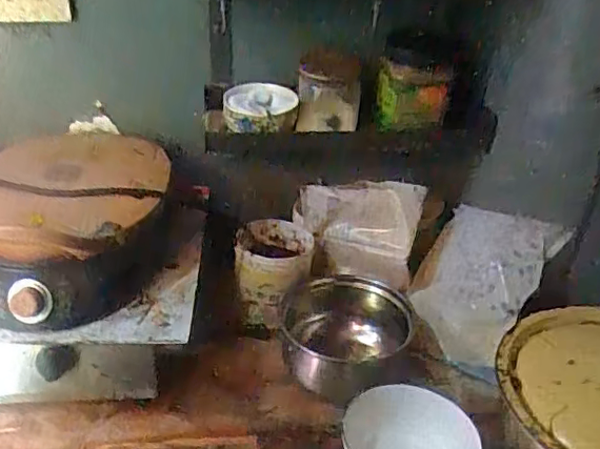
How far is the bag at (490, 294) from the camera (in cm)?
82.2
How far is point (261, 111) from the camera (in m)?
0.803
